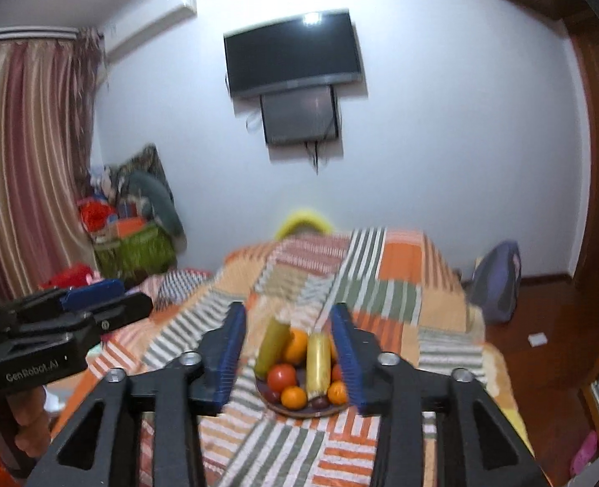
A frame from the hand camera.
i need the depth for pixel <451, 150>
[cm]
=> It's about 117.3 centimetres away.
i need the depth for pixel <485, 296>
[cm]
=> It's about 113.6 centimetres away.
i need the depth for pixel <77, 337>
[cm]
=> It's about 8.4 centimetres away.
